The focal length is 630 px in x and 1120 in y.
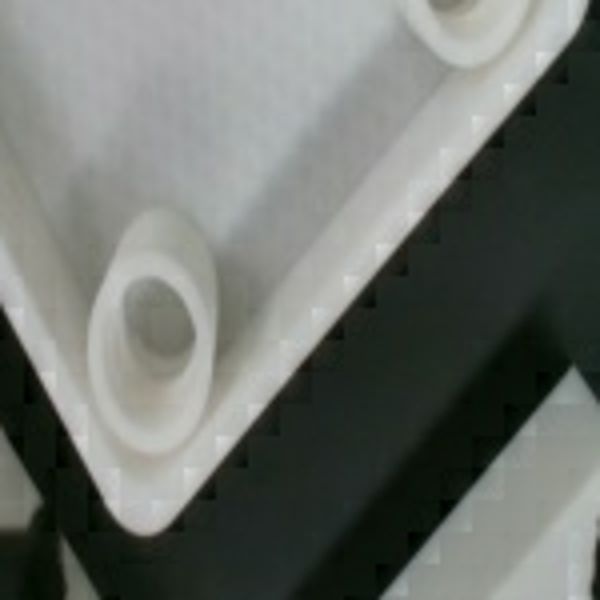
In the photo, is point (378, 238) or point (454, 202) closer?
point (378, 238)

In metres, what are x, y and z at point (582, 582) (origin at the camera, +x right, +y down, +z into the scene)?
(0.084, 0.047, 0.194)

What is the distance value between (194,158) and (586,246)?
0.124 metres

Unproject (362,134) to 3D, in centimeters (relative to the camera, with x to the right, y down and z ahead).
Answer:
(1.9, -2.8, 18.8)

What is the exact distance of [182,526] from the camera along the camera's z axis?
0.212 metres

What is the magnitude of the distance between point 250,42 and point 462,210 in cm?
7.2

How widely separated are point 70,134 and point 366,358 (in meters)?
0.099

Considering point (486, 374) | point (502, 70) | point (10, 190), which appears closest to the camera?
point (502, 70)

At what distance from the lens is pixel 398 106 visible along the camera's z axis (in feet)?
0.613

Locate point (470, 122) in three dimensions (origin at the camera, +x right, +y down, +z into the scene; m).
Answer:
(0.043, -0.025, 0.159)

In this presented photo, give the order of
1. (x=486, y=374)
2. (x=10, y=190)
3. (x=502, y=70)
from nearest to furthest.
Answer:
(x=502, y=70) < (x=10, y=190) < (x=486, y=374)

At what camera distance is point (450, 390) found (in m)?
0.209

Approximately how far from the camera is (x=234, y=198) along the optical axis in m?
0.189

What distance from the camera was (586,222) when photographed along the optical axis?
201 millimetres

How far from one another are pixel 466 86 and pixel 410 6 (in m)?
0.021

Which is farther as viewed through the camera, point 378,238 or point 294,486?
point 294,486

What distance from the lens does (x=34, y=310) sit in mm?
171

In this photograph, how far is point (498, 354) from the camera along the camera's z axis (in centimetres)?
20.7

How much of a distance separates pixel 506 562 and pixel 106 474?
0.118 metres

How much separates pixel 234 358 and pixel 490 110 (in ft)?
0.274

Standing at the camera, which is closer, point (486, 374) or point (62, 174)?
point (62, 174)

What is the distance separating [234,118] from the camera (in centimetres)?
18.4

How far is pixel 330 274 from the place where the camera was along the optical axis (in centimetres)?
17.1
